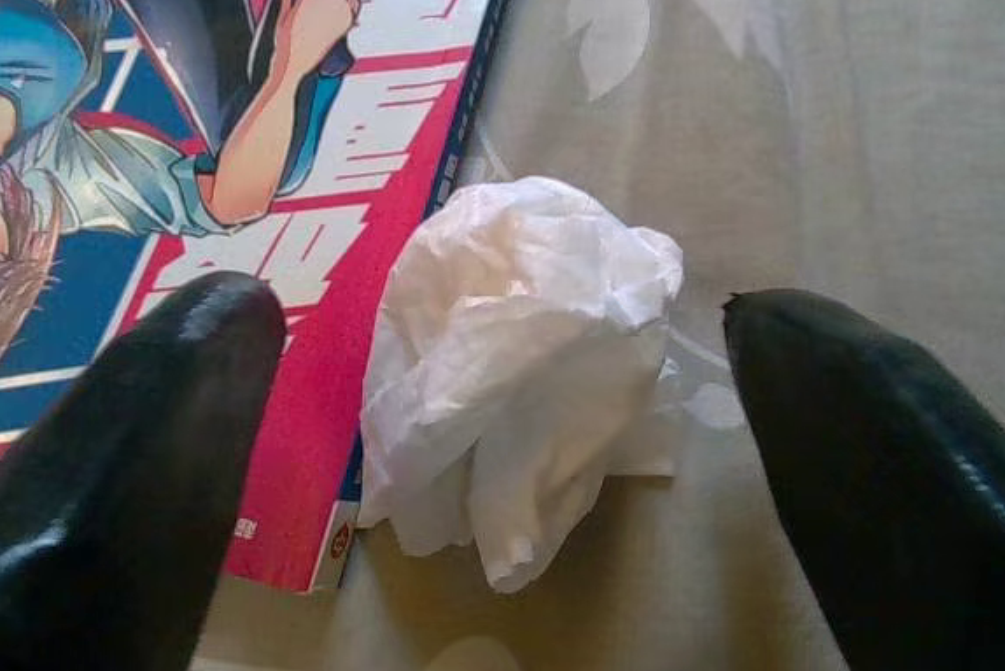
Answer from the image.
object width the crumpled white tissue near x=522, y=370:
0.056 m
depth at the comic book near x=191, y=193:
0.138 m
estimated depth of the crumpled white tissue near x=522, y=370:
0.090 m
